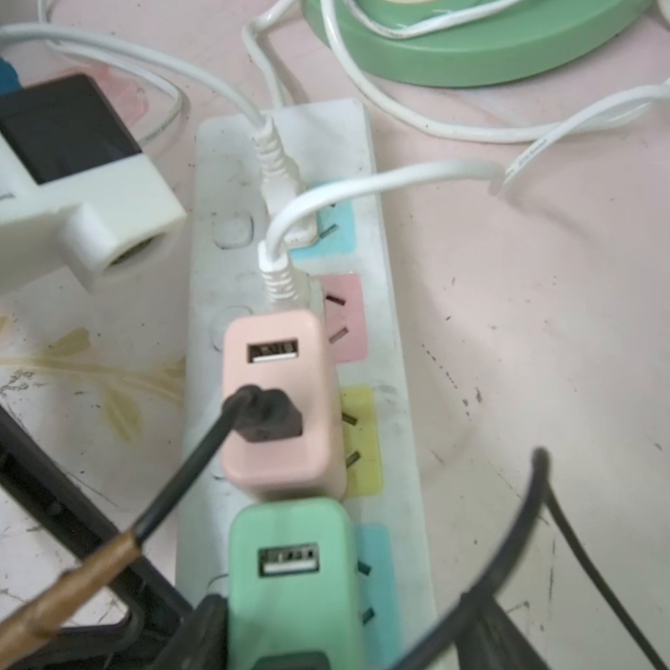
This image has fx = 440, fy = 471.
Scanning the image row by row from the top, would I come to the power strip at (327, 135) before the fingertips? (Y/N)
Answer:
Y
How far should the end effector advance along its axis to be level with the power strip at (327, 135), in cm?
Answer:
15.8 centimeters
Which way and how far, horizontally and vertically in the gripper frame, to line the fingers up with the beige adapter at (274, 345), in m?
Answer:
Left 0.017 meters, then up 0.044 meters
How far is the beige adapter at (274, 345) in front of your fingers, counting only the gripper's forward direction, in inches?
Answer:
1.3 inches
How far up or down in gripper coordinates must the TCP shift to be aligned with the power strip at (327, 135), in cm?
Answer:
Up 8.4 centimeters
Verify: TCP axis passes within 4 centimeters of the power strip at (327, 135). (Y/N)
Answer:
N
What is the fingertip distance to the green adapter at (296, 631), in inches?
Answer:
0.6 inches
